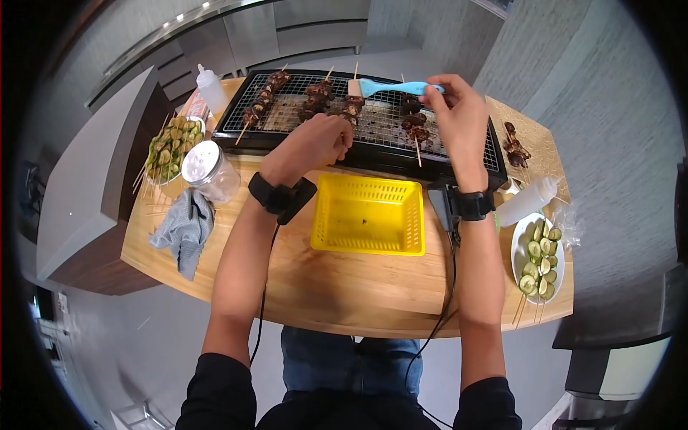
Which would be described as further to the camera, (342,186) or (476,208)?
(342,186)

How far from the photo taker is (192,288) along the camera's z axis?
1.012 feet

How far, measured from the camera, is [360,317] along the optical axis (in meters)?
0.318

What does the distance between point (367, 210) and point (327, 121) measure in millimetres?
163

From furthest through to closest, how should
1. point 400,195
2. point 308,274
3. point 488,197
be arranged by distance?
point 400,195, point 308,274, point 488,197

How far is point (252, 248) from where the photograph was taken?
0.792 feet

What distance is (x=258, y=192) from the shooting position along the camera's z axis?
0.754ft

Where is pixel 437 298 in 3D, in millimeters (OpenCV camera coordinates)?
(134, 139, 323)

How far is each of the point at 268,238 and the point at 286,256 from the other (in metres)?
0.080

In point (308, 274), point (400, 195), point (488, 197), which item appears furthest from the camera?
point (400, 195)

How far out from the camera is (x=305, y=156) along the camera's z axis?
241 mm

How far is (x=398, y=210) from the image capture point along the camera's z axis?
1.221 feet

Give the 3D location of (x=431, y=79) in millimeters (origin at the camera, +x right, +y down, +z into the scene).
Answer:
(102, -176, 242)

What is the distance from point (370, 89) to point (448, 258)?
0.310 metres

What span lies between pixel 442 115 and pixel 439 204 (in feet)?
0.383

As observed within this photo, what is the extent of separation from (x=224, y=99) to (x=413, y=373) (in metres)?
0.761

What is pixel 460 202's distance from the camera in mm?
255

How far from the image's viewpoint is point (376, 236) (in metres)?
0.350

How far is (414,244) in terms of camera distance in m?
0.325

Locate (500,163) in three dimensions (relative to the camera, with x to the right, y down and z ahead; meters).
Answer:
(0.297, -0.100, 0.372)

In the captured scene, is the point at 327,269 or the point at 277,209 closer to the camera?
the point at 277,209

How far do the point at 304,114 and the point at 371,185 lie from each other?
17.3cm

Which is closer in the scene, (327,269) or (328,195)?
(327,269)
